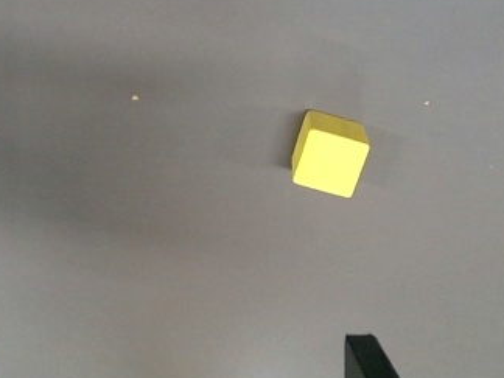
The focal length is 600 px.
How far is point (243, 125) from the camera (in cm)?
53.0
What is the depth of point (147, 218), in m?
0.575
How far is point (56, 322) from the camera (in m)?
0.635
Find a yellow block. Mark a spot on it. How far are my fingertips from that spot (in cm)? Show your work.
Where the fingertips would meet: pixel (168, 347), depth ≈ 16.4 cm
Yellow block: pixel (333, 145), depth ≈ 47.8 cm
Forward = object depth − fingertip depth = 47.8 − 16.4 = 31.4 cm
Right of the fingertips ≈ 11.1 cm
Down from the fingertips ≈ -4.6 cm
Straight-line distance = √(forward² + right² + down²) = √(31.4² + 11.1² + (-4.6)²) = 33.6 cm
